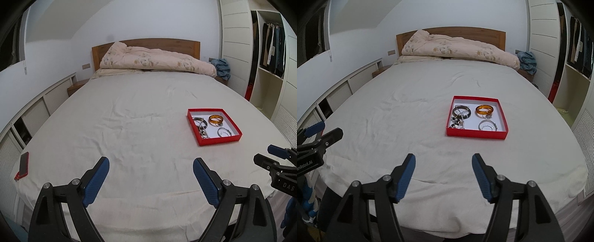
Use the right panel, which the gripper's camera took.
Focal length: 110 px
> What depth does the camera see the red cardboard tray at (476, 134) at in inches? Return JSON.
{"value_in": 13.6}
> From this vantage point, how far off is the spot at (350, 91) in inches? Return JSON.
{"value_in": 48.3}
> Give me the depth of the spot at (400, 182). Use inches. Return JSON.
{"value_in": 2.9}
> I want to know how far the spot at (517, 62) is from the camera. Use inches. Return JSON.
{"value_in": 42.3}
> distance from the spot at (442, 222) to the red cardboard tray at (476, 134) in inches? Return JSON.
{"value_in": 10.4}
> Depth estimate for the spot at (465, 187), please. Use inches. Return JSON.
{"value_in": 9.5}
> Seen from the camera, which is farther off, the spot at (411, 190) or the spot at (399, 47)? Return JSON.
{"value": "spot at (399, 47)"}
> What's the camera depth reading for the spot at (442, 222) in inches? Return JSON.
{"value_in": 7.0}
